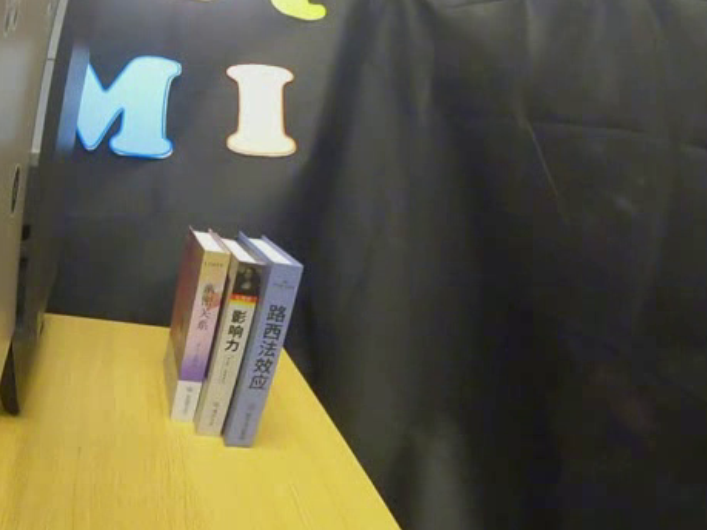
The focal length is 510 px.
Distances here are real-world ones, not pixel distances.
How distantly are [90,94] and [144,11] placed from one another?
0.323m

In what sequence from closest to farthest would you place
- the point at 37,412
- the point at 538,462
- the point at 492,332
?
the point at 37,412
the point at 538,462
the point at 492,332

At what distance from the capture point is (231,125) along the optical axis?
1106 millimetres

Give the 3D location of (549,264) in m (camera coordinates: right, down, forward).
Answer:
(0.349, -0.019, 0.814)

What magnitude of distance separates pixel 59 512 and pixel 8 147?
36.3cm

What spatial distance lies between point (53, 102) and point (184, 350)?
35.2 cm

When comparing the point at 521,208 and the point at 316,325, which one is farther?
the point at 316,325

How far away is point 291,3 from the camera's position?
1.228 metres

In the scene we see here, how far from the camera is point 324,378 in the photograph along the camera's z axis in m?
1.067

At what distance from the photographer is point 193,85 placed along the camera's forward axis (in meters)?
1.068

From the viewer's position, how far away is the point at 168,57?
3.420ft

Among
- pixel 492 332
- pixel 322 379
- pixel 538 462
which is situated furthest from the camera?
pixel 322 379

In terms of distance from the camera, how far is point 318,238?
1191mm

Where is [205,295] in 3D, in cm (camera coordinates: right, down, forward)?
(-16.2, 3.7, 52.1)

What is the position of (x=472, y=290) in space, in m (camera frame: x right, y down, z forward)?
(0.228, 0.043, 0.917)

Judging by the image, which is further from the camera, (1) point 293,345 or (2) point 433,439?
(1) point 293,345

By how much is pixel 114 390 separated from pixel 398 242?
68.3cm

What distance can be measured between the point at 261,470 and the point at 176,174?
0.770 meters

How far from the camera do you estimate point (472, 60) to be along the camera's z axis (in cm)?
102.0

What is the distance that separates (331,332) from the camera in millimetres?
1093

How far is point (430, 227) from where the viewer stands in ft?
3.343

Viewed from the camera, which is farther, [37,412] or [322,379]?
[322,379]

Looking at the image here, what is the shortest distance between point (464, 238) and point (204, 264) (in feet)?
1.932
